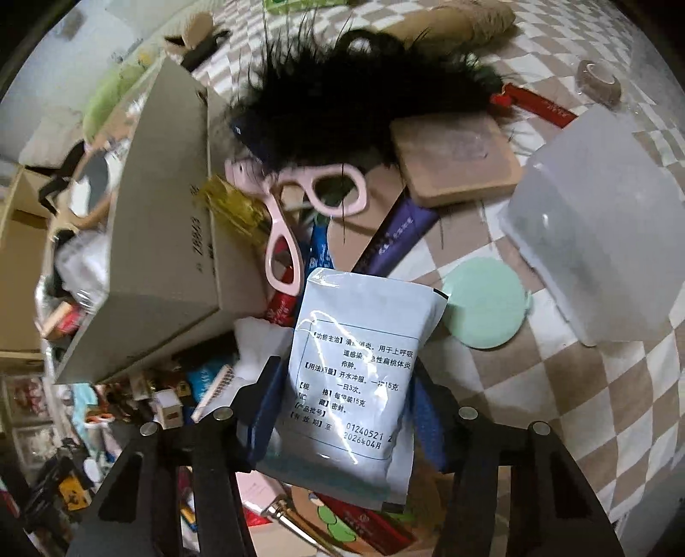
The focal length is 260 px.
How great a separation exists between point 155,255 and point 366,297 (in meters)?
0.101

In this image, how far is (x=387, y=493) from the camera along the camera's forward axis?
0.276 feet

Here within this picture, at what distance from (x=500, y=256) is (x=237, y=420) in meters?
0.156

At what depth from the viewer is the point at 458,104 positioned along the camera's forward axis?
0.465ft

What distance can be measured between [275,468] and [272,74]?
0.724 feet

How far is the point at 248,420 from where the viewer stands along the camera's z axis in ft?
0.242

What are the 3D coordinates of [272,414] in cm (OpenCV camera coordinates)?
(-2.7, 4.5, 9.0)

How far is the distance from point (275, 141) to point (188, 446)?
0.604 ft

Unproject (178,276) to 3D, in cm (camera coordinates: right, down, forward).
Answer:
(-8.2, -0.9, 11.1)

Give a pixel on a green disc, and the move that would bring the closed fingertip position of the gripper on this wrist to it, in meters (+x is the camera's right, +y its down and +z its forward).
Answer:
[484, 304], offset (0.080, -0.031, 0.009)

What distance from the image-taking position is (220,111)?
0.646ft

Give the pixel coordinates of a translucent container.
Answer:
(600, 232)

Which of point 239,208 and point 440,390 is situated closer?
point 440,390

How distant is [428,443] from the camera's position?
7.6 cm

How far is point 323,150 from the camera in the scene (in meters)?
0.162

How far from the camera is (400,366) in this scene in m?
0.097

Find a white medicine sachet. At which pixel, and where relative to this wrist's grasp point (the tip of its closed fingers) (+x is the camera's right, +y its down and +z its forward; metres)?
[355,377], offset (0.003, -0.004, -0.030)

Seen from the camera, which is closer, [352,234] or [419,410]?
[419,410]

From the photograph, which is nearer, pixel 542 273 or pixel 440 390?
pixel 440 390

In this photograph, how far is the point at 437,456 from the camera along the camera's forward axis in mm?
67
